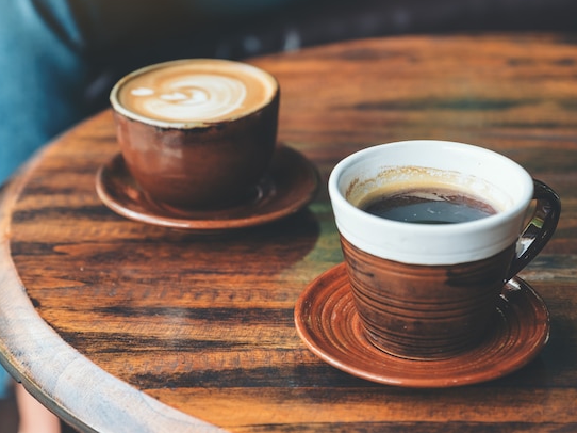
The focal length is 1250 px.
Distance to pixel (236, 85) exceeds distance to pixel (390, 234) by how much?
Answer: Approx. 219 millimetres.
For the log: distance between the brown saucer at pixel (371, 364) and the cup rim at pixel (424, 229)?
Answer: Approx. 80 millimetres.
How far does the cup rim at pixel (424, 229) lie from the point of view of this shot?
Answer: Approx. 569 millimetres.
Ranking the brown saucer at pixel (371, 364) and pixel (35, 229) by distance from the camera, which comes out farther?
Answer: Pixel (35, 229).
